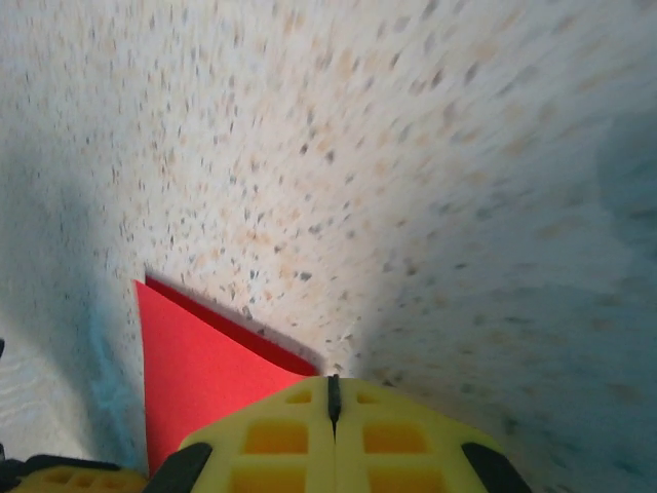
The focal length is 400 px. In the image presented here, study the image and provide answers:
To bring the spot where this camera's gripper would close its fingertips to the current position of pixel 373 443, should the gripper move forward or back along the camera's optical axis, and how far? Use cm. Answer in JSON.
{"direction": "back", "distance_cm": 2.1}

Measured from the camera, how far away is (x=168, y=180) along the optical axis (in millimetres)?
140

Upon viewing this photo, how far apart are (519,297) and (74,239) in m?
0.212

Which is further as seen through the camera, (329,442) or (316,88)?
(316,88)

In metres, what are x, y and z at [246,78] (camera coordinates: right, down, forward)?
(-0.023, -0.047, 0.109)

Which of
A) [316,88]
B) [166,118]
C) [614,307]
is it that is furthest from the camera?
[166,118]

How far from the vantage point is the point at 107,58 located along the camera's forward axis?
157 millimetres

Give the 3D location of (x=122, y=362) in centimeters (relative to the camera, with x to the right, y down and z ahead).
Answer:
(-9.7, 5.2, 18.7)

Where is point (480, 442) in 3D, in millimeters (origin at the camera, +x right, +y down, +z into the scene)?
(24, 30, 63)

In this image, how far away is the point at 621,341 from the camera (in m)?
0.063

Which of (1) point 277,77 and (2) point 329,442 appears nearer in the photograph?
(2) point 329,442

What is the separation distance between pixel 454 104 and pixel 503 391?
0.181 ft

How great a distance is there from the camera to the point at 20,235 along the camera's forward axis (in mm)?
266

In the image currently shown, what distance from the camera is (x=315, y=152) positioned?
0.097 metres

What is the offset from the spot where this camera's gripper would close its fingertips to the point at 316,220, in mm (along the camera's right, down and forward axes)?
(-5, -42, 7)

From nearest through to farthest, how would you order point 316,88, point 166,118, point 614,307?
point 614,307, point 316,88, point 166,118

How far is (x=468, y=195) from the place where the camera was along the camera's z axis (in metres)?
0.075

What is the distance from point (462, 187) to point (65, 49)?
0.195 metres

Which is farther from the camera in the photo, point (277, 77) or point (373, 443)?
point (277, 77)

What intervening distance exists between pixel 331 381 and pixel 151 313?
3.98 inches

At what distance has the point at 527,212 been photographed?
0.227 feet

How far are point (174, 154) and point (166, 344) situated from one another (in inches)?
2.83

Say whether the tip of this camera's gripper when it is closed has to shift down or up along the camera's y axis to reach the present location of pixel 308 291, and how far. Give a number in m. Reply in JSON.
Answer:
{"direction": "up", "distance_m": 0.024}

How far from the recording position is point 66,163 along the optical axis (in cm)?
19.8

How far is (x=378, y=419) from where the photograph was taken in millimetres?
71

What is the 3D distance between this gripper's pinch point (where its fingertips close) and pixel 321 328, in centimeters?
1.8
